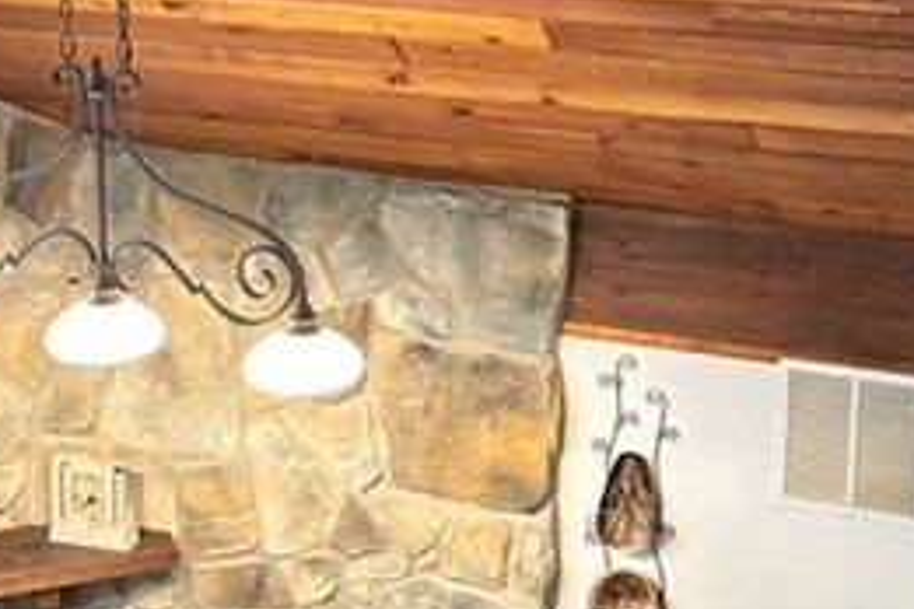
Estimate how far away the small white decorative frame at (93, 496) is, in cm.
525.4
